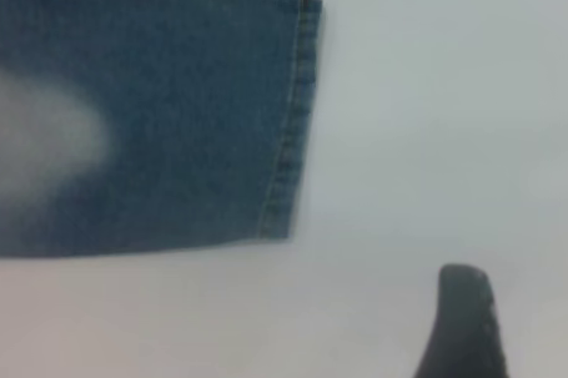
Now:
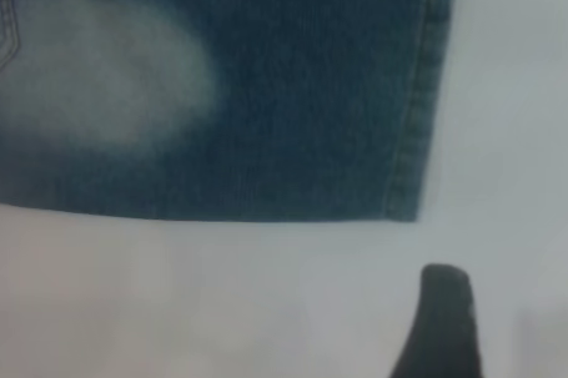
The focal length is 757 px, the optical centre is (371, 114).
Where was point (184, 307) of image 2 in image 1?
[65, 333]
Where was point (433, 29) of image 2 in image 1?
[302, 89]
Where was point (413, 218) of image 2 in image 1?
[286, 236]
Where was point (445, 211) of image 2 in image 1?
[314, 228]
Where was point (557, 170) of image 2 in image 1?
[409, 188]
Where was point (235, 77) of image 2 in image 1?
[127, 135]
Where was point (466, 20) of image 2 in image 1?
[329, 82]
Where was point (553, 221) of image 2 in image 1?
[408, 228]
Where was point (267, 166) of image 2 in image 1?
[153, 204]
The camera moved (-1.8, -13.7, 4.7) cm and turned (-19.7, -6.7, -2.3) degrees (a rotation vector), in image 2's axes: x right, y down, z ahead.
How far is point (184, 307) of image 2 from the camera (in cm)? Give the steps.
Same point in image 1: (65, 333)
Lens distortion: small
With the camera's turn undone = (65, 333) rotated by (19.7, 6.7, 2.3) degrees = (170, 54)
Disparity in y = 54 - 307 = -253 px
Pixels from centre = 54 - 114 = -60 px
Depth = (focal length · move down - pixels from centre · move ahead) / disparity = (757 · (-13.7) - (-60) · 4.7) / (-253) = (-10370.9 - (-282)) / (-253) = -10088.9 / (-253) = 39.9 cm
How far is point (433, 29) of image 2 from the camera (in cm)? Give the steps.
Same point in image 1: (302, 89)
Lens distortion: small
With the camera's turn undone = (302, 89) rotated by (19.7, 6.7, 2.3) degrees = (396, -186)
Disparity in y = -186 - 29 = -215 px
Pixels from centre = -186 - 114 = -300 px
Depth = (focal length · move down - pixels from centre · move ahead) / disparity = (757 · (-13.7) - (-300) · 4.7) / (-215) = (-10370.9 - (-1410)) / (-215) = -8960.9 / (-215) = 41.7 cm
